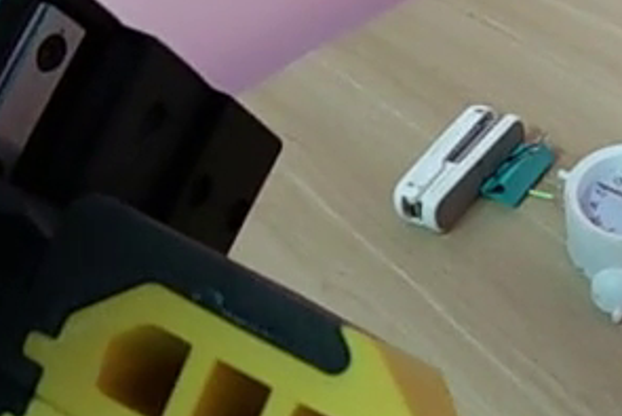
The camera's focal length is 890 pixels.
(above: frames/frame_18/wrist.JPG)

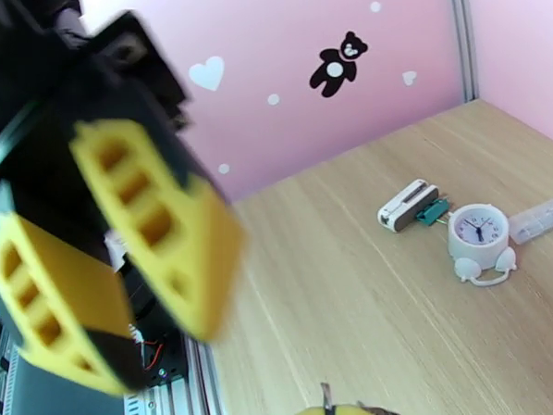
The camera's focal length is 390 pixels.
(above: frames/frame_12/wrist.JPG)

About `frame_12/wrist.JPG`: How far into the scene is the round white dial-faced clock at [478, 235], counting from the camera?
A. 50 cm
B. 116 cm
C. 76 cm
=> A
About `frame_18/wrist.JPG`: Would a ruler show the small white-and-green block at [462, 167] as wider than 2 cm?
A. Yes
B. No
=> A
